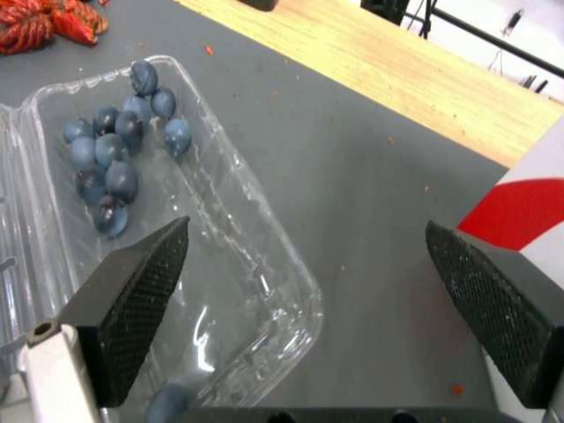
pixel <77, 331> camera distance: 6.6 centimeters
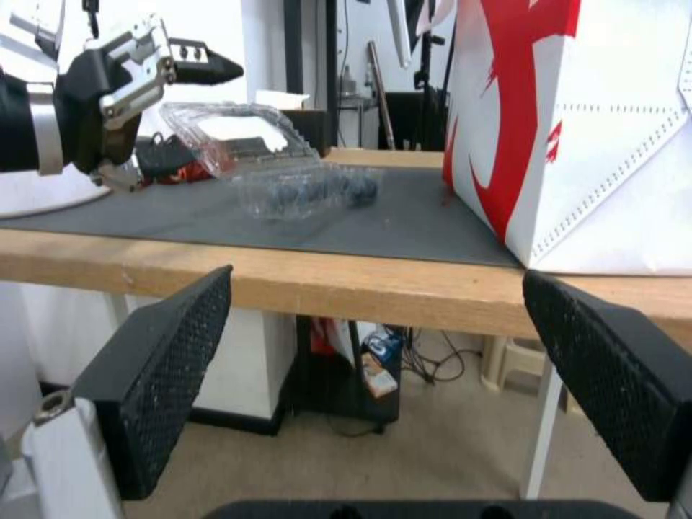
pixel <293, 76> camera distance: 102.1 centimeters
